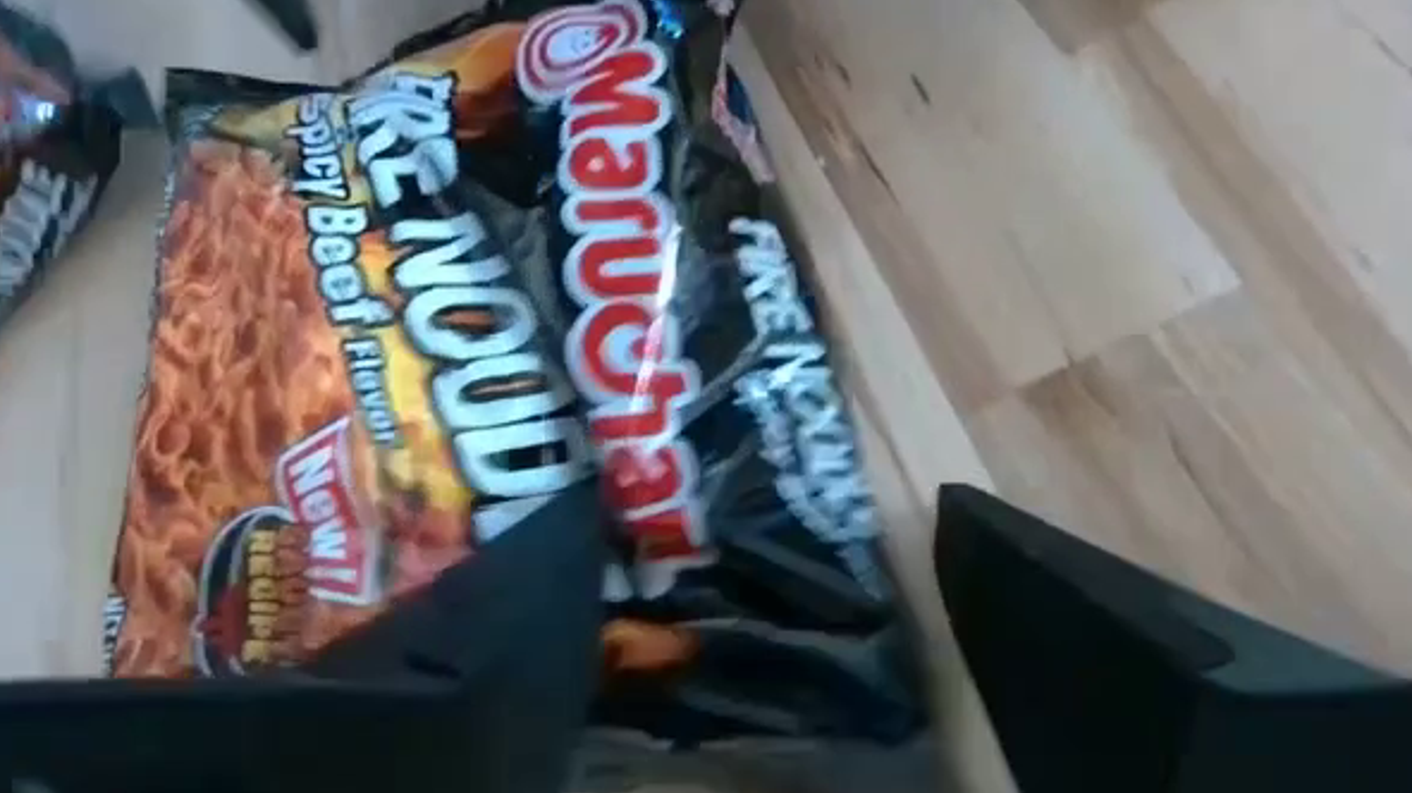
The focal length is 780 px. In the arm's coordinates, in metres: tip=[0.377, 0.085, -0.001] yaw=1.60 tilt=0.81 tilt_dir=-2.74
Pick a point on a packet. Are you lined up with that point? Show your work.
Packet: at (27, 123)
Where the gripper would land if lowered vertically: (790, 514)
Error right in the picture ~ -0.172 m
Error up in the picture ~ 0.099 m
Picture right, in the arm's axes = (cos(yaw), sin(yaw)) = (cos(1.60), sin(1.60)) = (-0.029, 1.000)
Picture up, in the arm's axes = (-sin(yaw), cos(yaw)) = (-1.000, -0.029)
Move = error right * picture right + error up * picture up = -0.172 * (-0.029, 1.000) + 0.099 * (-1.000, -0.029) = (-0.094, -0.175) m
Goal = tip + move = (0.377, 0.085) + (-0.094, -0.175) = (0.283, -0.090) m
Length of the move = sqrt((-0.094)**2 + (-0.175)**2) = 0.199 m
Lined up (within 0.02 m)? 0.199 >= 0.02, so no
